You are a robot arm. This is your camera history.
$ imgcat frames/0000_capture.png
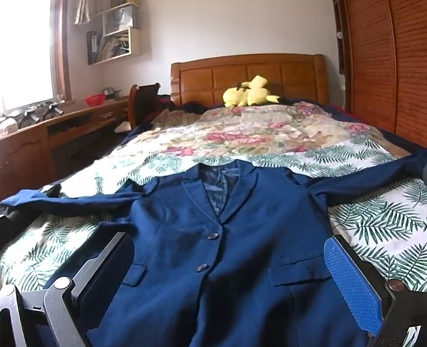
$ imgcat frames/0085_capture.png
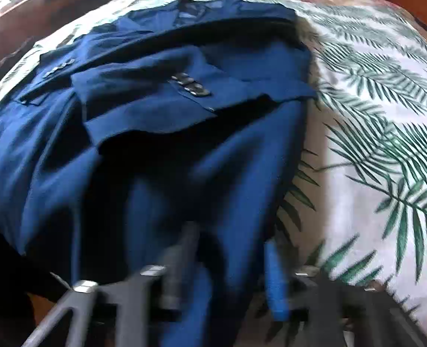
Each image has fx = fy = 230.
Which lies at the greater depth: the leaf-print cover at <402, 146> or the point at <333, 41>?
The point at <333, 41>.

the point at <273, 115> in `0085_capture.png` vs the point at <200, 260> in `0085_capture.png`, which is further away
The point at <273, 115> in `0085_capture.png`.

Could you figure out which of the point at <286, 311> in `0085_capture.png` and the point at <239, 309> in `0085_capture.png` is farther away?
The point at <239, 309> in `0085_capture.png`.

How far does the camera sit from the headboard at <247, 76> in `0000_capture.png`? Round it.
6 ft.

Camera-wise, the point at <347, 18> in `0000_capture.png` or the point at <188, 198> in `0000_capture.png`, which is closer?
The point at <188, 198> in `0000_capture.png`.

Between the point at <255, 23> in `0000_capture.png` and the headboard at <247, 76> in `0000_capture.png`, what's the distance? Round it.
2 ft.

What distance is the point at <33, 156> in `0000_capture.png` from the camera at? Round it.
3 ft.

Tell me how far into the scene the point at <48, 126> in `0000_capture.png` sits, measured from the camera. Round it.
4 ft.

